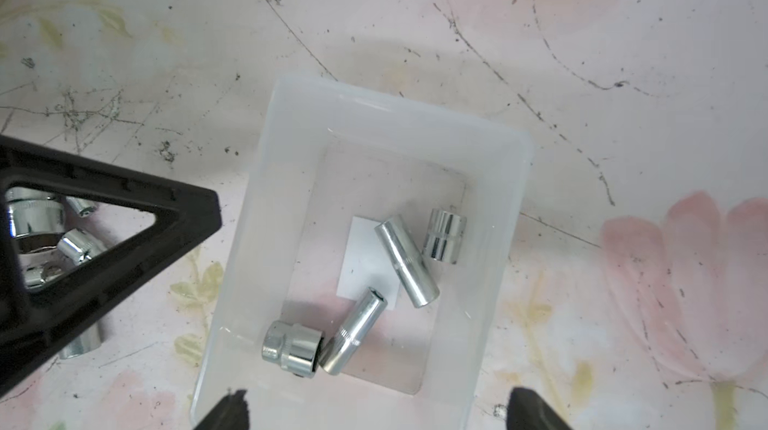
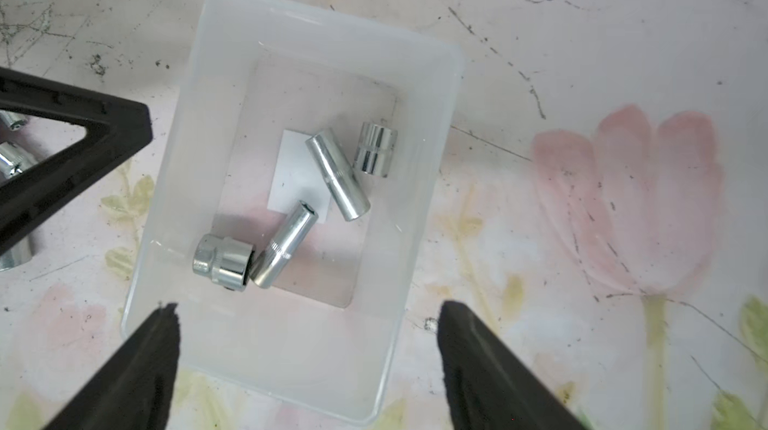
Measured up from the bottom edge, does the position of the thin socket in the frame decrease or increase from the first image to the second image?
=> increase
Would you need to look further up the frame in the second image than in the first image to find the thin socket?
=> yes
